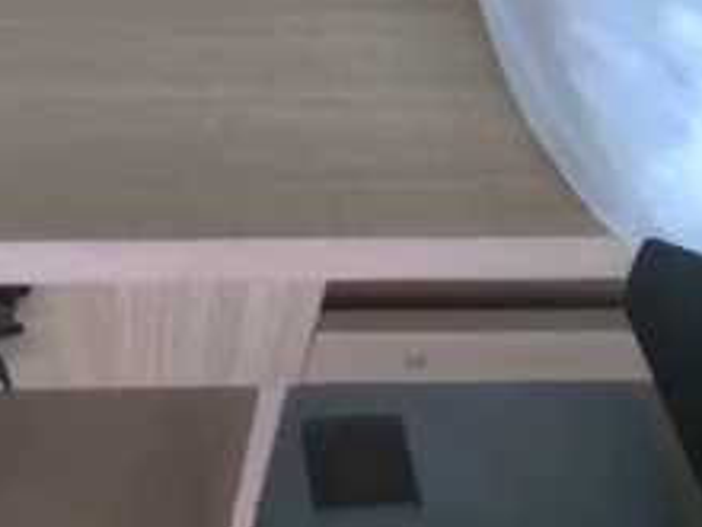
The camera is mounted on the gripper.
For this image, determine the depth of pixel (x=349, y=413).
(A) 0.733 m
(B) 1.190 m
B

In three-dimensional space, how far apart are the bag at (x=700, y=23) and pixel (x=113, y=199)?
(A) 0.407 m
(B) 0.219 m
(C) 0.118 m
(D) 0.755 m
B

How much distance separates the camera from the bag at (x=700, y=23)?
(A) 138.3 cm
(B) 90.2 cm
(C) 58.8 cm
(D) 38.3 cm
D

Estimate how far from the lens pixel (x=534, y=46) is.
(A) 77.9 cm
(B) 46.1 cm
B

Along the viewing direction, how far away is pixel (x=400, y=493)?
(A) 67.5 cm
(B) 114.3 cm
B

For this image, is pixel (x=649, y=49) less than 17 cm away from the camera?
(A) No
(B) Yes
A

